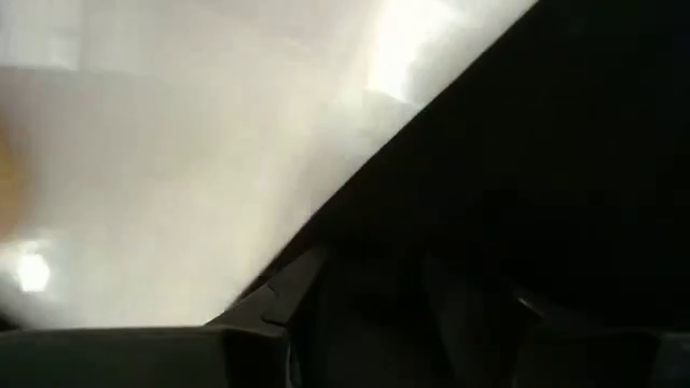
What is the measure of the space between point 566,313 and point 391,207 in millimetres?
48

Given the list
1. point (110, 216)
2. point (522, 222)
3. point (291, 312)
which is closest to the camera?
point (291, 312)

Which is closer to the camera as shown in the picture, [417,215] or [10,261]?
[417,215]

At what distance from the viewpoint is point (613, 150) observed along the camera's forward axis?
7.9cm

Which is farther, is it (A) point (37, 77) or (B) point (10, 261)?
(B) point (10, 261)

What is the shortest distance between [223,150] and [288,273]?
0.045 metres

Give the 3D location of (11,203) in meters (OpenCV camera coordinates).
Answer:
(-0.134, 0.002, 0.138)

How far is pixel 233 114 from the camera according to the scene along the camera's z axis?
9.7cm

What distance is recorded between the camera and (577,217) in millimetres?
87

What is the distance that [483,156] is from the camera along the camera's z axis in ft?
0.284

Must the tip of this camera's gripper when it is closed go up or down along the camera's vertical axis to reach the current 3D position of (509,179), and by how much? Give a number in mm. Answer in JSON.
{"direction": "up", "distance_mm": 24}

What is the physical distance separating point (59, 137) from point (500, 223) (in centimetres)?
14.7

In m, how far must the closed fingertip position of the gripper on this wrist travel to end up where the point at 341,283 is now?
0.015

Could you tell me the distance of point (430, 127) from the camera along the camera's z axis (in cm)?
8.7

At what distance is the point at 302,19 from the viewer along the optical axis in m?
0.082

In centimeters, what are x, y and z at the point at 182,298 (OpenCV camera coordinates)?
(-6.5, 4.0, 13.7)

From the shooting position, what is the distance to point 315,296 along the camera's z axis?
0.242 feet

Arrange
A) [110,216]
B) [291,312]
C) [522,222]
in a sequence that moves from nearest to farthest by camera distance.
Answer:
[291,312], [522,222], [110,216]

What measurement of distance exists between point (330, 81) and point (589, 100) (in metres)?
0.059

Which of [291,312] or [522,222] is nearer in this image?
[291,312]

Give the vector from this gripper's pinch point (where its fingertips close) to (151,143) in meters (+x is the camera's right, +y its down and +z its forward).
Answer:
(-0.072, -0.036, 0.000)

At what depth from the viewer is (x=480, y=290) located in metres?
0.072

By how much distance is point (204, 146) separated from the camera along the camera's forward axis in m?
0.105

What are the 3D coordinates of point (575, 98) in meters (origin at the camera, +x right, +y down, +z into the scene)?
(0.051, -0.022, 0.077)

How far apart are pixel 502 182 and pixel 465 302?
0.032m

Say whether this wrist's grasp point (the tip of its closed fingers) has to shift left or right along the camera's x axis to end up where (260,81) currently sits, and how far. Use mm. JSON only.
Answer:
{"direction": "left", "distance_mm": 33}

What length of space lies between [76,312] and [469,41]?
0.647ft
